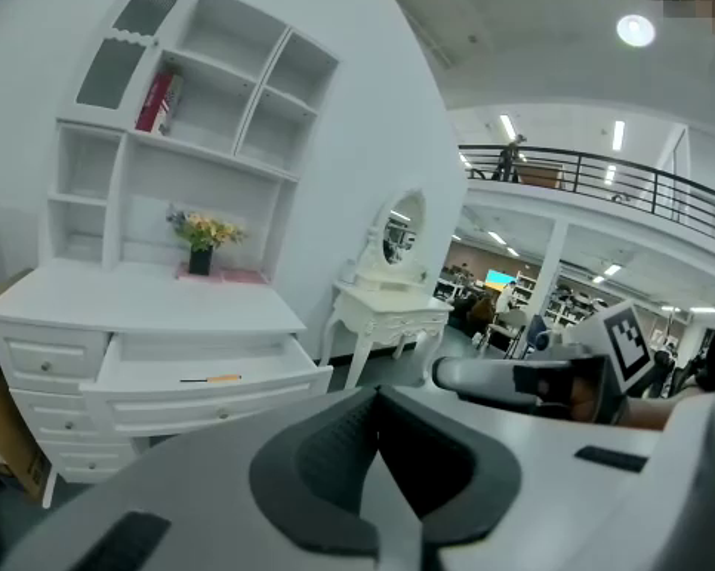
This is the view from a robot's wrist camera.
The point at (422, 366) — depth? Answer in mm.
2283 millimetres.
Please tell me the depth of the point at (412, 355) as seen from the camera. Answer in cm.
244.8 centimetres.
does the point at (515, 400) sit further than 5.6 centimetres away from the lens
Yes.
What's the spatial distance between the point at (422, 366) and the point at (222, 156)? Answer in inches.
95.0 inches.
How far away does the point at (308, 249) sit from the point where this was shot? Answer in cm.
134.7 centimetres.
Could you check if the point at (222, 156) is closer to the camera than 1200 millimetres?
Yes.
